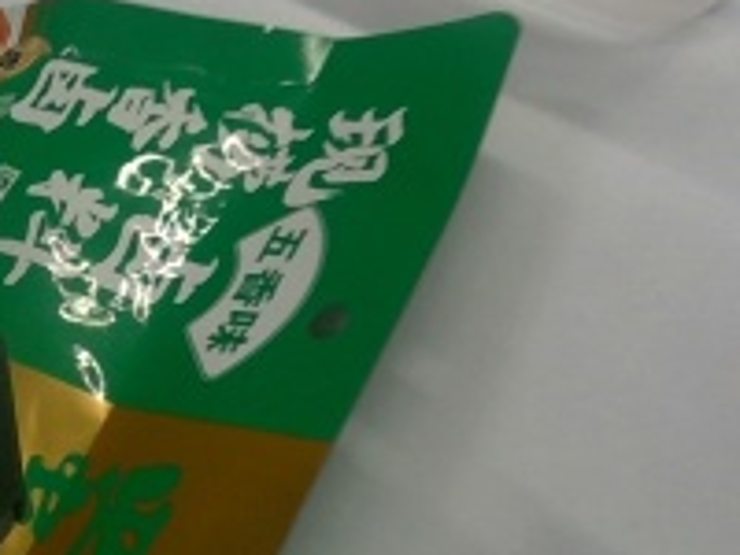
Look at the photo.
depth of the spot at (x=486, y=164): 7.6 inches
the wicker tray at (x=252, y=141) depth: No wicker tray visible
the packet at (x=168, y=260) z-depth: 6.5 inches
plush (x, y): Plush not found
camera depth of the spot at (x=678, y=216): 7.0 inches
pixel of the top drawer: Top drawer not found
